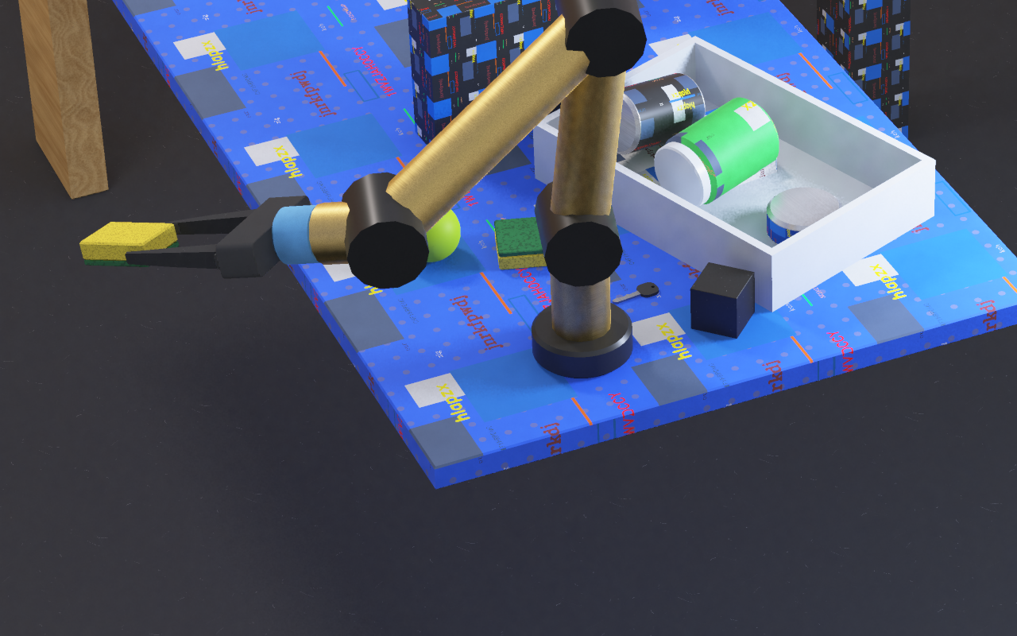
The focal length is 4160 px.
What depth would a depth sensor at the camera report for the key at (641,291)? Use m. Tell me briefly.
Looks like 4.58 m.
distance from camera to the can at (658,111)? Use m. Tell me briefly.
Depth: 4.71 m.
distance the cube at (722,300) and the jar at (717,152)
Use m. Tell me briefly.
Best guess: 0.22 m.
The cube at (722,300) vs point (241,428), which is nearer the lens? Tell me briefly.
Going with the cube at (722,300).
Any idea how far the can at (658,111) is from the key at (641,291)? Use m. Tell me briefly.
approx 0.24 m
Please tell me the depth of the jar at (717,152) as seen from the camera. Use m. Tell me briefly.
That's 4.64 m.
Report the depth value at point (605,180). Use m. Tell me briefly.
Estimated at 4.35 m.
